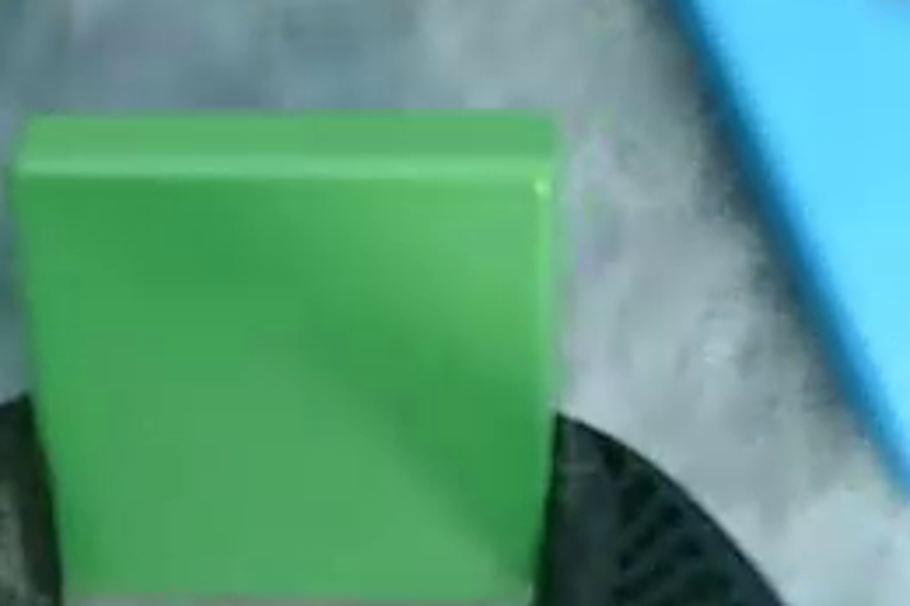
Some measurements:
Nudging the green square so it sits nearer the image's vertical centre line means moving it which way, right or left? right
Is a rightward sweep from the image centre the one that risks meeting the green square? no
